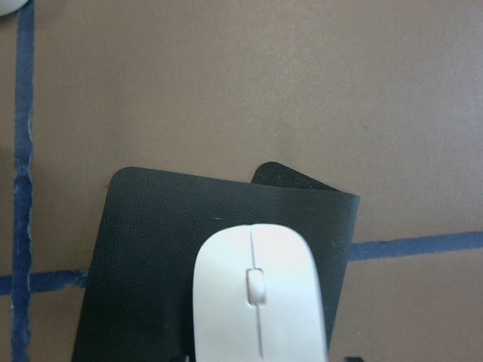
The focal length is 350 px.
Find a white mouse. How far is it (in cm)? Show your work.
Pixel: (257, 301)
Edge pixels: (193, 292), (320, 292)
Apparent size = 320 - 193 = 127 px
Actual size ≈ 6.3 cm
Distance from the camera = focal length × actual size / apparent size = 350 × 6.3 / 127 = 17.4 cm
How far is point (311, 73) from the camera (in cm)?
22.4
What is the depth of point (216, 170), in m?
0.204
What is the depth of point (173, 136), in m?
0.206
